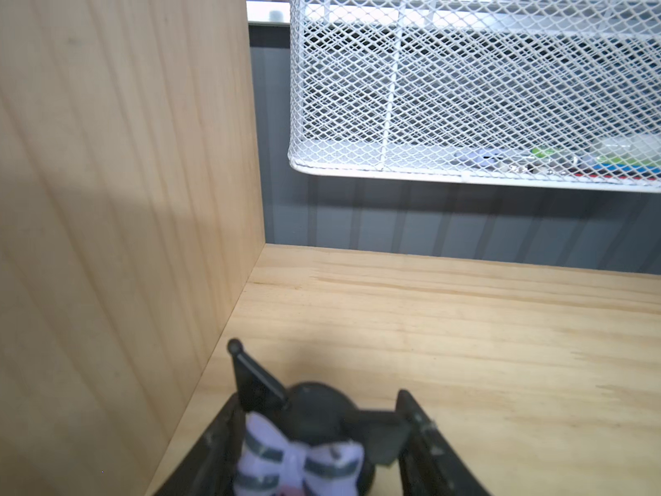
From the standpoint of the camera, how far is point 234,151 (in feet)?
0.54

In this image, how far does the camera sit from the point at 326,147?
7.76 inches

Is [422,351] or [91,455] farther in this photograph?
[422,351]

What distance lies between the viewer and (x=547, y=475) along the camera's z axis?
0.12 meters

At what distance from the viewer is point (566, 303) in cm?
20.4

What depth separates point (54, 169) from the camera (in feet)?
0.20

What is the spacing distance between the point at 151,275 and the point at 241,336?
77 mm

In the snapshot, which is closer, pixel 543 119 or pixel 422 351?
pixel 422 351

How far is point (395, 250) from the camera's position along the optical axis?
1.257ft

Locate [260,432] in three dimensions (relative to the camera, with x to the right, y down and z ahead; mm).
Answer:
(-17, 42, 67)

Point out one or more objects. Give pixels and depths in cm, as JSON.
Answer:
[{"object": "purple-and-black figurine", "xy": [299, 455], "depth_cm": 6.5}]

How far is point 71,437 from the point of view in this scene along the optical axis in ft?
0.23

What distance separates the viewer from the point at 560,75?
0.778 feet

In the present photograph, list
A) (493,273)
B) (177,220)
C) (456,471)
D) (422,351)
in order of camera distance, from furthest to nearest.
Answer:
(493,273) > (422,351) > (177,220) > (456,471)

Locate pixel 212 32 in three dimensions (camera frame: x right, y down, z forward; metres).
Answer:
(-0.056, -0.095, 0.129)

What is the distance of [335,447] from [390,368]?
93mm

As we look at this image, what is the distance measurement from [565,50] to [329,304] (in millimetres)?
270

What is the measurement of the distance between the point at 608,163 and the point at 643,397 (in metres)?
0.17
